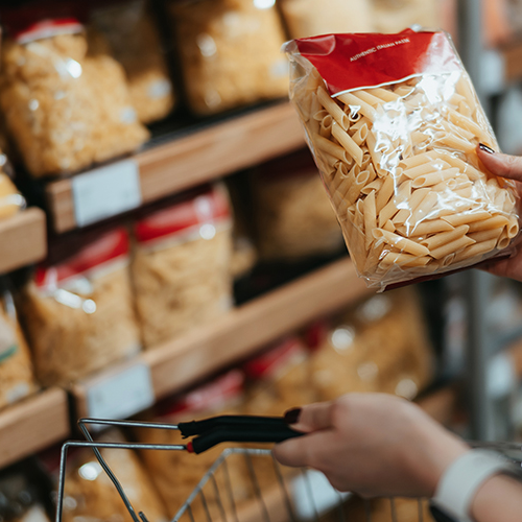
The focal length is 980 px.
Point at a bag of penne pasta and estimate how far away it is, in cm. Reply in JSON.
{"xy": [402, 153], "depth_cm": 85.6}
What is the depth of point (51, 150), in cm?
114.3
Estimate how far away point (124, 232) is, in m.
1.264
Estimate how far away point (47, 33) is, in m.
1.142
